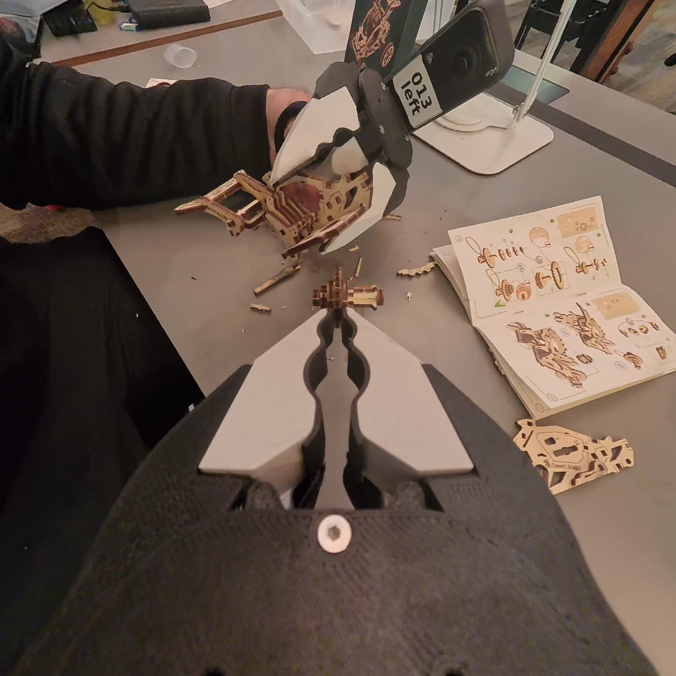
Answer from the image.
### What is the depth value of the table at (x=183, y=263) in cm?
27.6

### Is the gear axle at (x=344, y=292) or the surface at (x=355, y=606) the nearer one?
surface at (x=355, y=606)

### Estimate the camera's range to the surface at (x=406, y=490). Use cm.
5.9

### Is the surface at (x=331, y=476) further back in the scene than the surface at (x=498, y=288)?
no

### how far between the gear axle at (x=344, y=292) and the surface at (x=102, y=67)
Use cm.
63.3

